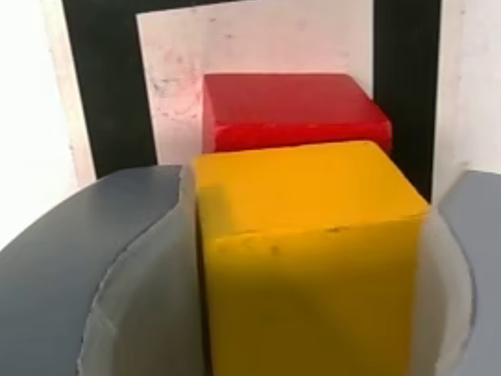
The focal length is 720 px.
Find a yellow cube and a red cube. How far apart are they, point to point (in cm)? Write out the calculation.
Yellow cube: at (309, 278), depth ≈ 12.0 cm
Red cube: at (294, 108), depth ≈ 17.1 cm
Gap across the image ≈ 3.8 cm
Depth gap = 17.1 - 12.0 = 5.1 cm
Distance = √(gap across the image² + depth gap²) = √(3.8² + 5.1²) = 6.4 cm
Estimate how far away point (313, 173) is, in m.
0.140
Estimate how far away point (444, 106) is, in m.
0.202
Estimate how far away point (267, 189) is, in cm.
13.4
